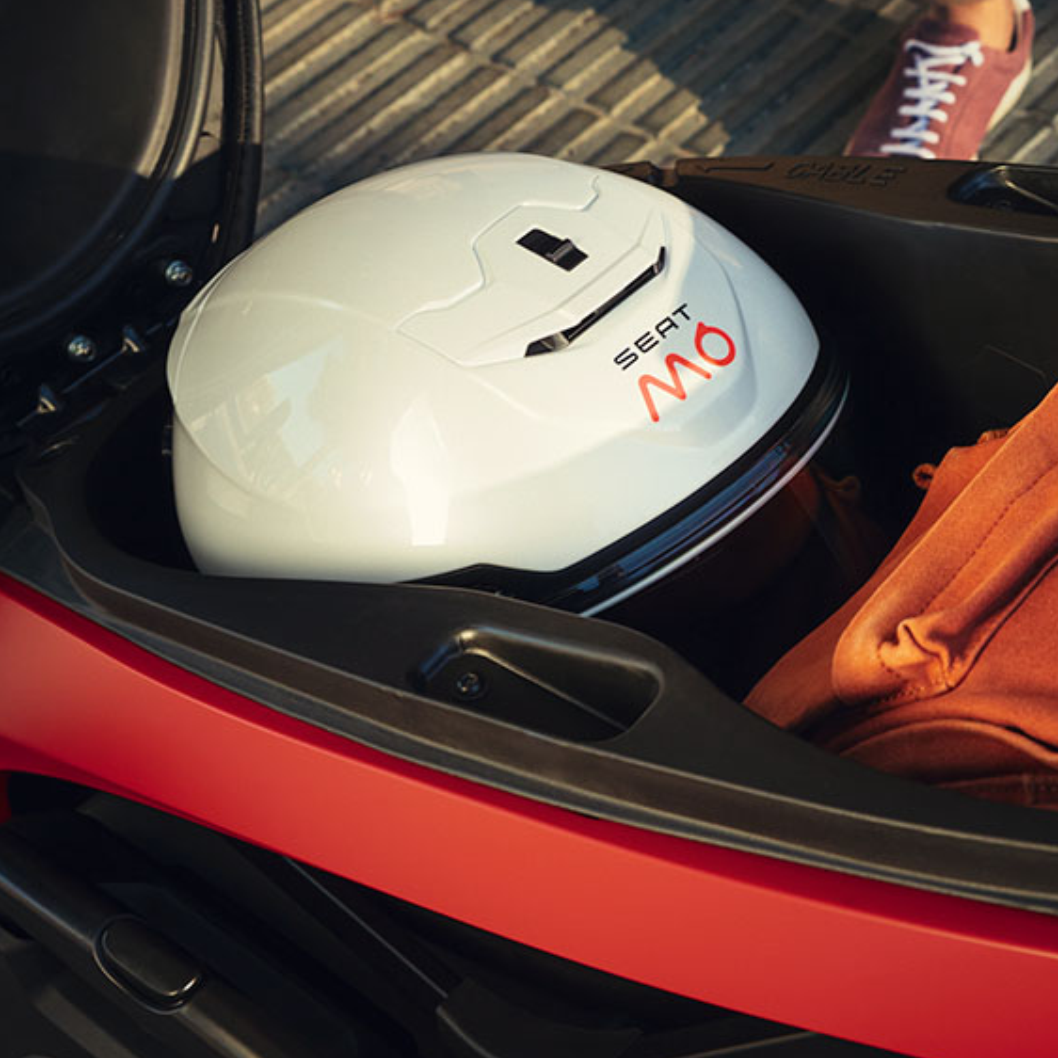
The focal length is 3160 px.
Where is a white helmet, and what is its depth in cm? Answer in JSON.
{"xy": [492, 386], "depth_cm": 123.9}
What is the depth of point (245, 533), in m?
1.247
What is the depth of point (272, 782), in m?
1.182
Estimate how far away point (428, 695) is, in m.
1.130
